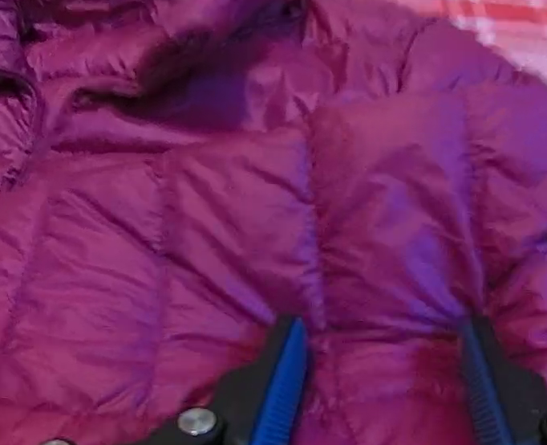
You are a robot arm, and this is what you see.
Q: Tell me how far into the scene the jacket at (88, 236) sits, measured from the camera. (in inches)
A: About 5.4 inches.
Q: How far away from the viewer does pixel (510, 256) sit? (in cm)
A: About 10.7 centimeters.
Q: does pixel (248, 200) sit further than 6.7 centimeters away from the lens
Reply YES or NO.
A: YES.
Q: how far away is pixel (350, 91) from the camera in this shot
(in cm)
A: About 16.4 centimeters.
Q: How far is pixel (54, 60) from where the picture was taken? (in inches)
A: About 9.5 inches.
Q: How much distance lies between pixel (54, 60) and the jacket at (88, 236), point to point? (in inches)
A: About 6.0 inches.
